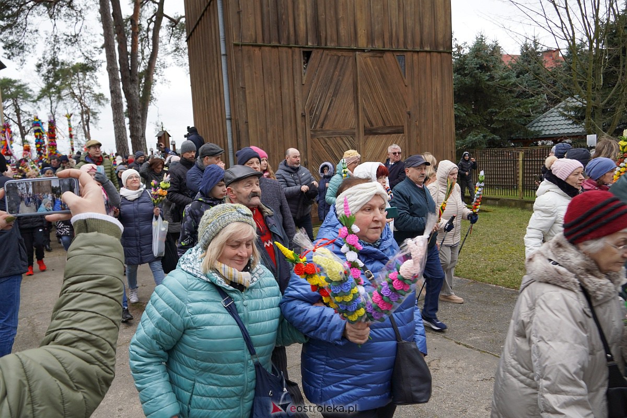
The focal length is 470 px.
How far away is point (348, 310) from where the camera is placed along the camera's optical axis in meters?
2.09

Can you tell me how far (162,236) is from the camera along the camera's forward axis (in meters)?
5.97

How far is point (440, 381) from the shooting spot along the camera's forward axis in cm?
421

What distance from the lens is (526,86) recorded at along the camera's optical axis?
1920 cm

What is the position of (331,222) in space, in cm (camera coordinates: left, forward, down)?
(-11, 299, 9)

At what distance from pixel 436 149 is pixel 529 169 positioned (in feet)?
15.0

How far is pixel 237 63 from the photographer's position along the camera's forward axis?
1129 cm

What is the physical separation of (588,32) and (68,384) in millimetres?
16334

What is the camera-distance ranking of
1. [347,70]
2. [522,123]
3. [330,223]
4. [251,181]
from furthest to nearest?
[522,123], [347,70], [251,181], [330,223]

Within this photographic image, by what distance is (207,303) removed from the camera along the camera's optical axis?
7.57ft

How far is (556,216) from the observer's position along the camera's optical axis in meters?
4.39

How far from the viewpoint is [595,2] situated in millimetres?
13539

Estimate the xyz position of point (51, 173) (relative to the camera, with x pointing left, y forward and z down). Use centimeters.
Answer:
(610, 1109, -84)

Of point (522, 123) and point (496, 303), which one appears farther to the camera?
point (522, 123)

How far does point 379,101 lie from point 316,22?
8.95 ft

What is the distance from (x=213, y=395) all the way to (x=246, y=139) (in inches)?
380

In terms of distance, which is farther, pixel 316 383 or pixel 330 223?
pixel 330 223

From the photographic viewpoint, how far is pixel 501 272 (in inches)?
305

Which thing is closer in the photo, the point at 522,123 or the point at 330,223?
the point at 330,223

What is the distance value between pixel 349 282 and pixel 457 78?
20.7 m

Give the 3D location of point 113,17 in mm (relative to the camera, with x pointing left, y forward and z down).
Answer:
(8100, 19250, -7761)

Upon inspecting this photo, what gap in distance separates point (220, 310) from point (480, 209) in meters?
15.2

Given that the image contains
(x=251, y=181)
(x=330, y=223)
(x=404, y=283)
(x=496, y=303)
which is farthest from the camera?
(x=496, y=303)
